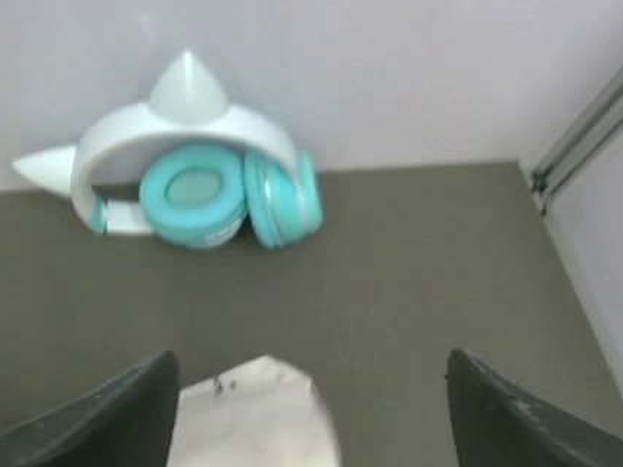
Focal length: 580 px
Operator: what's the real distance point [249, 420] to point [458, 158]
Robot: 34.4 cm.
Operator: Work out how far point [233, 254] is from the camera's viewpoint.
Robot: 49.4 cm.
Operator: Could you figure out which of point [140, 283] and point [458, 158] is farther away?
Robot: Point [458, 158].
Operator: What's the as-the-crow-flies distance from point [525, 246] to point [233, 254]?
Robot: 28.8 cm.
